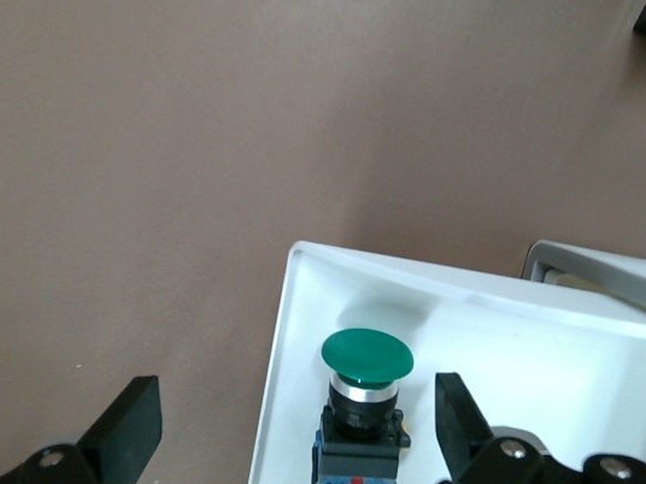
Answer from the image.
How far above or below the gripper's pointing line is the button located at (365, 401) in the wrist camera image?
1.8 centimeters down
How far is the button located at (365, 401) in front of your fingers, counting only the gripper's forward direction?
roughly 1.9 centimeters
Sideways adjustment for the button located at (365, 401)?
2.6 centimeters right
